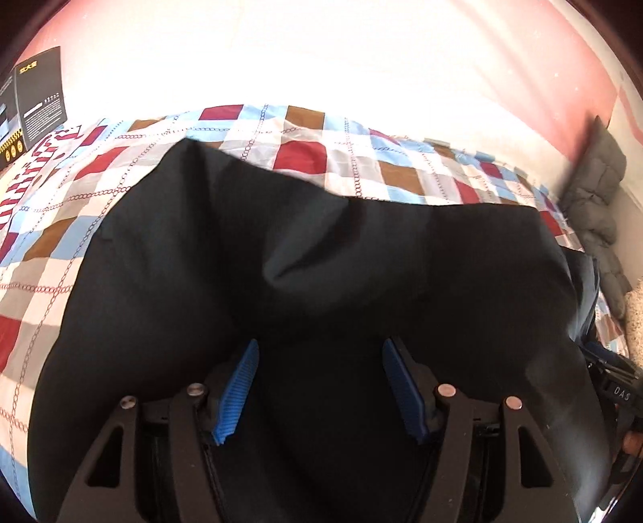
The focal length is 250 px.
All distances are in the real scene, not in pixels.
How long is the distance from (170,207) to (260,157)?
22.1 cm

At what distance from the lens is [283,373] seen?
0.11m

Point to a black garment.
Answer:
(306, 258)

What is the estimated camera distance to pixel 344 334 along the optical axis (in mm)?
125

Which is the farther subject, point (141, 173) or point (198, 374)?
point (141, 173)

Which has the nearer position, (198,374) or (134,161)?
(198,374)

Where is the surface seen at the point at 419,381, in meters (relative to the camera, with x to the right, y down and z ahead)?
(0.036, 0.038, 0.077)

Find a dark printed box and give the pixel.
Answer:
(38, 101)

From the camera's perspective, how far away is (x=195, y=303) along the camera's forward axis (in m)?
0.11

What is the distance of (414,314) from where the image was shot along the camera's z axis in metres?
0.13

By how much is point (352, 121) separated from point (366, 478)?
0.50m

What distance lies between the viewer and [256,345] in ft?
0.36

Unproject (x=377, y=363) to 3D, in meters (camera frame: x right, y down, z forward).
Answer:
(0.030, 0.044, 0.115)

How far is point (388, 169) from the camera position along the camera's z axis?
1.113ft

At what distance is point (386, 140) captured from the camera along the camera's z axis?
393mm

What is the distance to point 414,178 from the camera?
0.34 metres

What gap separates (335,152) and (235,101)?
0.25m

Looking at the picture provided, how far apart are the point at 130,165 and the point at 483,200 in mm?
585

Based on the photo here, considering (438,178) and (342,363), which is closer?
(342,363)
